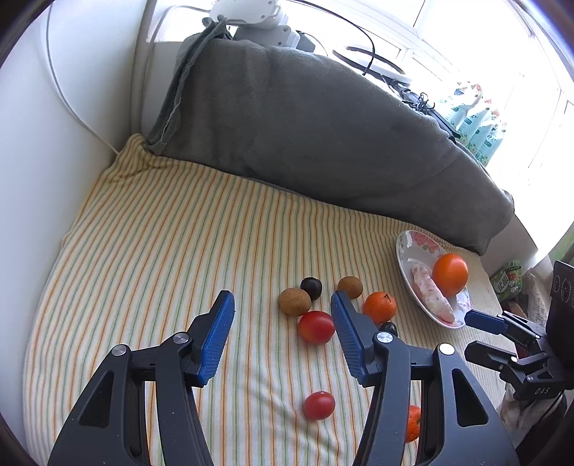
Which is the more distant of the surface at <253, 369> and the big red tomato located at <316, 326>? The big red tomato located at <316, 326>.
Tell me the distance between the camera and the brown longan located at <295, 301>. About 7.4 in.
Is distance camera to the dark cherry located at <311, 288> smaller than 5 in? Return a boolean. False
